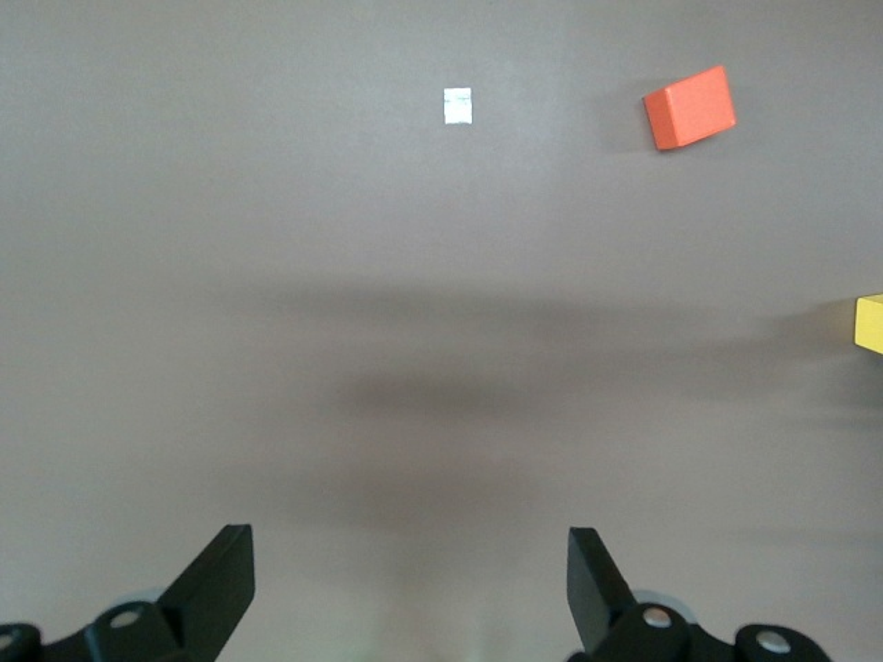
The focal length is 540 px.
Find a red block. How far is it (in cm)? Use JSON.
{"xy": [691, 109], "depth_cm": 43.9}
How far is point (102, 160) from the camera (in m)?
0.482
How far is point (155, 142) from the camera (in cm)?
47.8
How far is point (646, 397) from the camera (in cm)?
55.1
